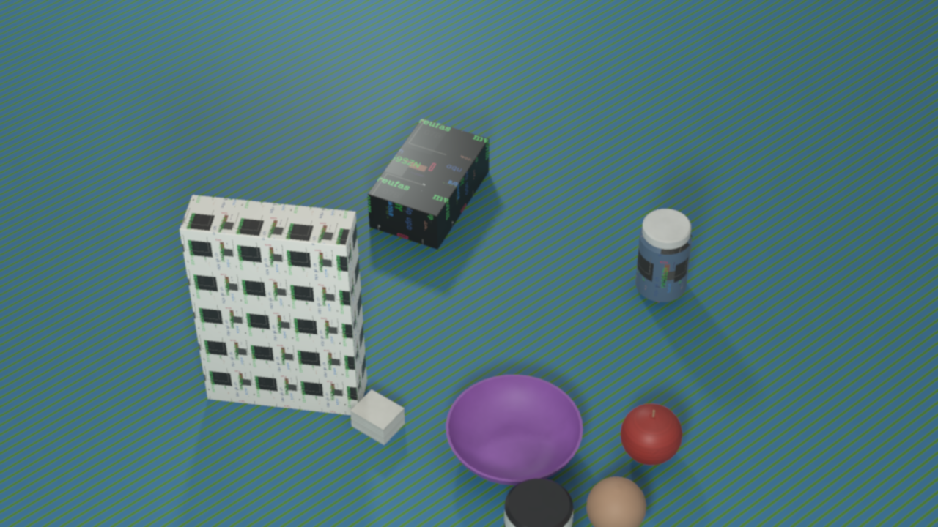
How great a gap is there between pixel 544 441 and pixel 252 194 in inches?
22.44

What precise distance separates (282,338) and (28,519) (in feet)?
1.160

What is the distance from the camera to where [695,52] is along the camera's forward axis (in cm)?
265.9

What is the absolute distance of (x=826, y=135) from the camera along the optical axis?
8.314ft

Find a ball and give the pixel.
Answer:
(616, 503)

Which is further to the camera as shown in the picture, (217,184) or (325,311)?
(217,184)

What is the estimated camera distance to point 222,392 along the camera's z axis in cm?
219.8

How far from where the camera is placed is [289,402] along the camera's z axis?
7.190 feet

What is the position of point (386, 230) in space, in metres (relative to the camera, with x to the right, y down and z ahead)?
(-0.108, -0.044, 2.401)

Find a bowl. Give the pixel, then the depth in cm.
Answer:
(514, 429), 217.2 cm

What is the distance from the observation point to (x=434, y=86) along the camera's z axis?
2.608 metres

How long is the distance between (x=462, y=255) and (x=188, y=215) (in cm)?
47.1

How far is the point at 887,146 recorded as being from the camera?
251.9 cm

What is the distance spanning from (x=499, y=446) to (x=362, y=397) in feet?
0.591

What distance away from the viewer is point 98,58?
265.4cm

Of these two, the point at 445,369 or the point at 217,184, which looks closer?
the point at 445,369

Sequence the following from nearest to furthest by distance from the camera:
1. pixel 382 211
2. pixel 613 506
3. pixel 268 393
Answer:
pixel 613 506, pixel 268 393, pixel 382 211

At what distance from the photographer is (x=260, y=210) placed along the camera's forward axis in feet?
6.629

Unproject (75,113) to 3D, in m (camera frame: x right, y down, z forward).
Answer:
(-0.551, -0.210, 2.571)
